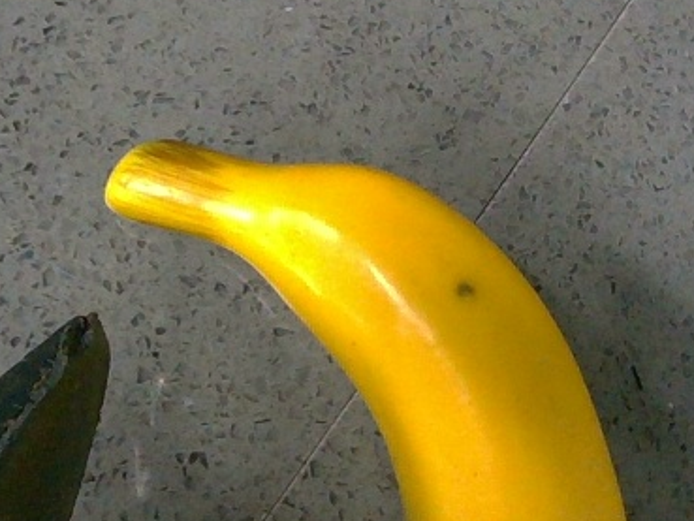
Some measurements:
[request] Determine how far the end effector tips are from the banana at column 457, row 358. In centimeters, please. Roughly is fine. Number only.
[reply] 3
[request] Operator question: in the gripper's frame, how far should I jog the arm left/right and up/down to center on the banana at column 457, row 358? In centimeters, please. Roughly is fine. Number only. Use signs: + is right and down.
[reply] 1, 2
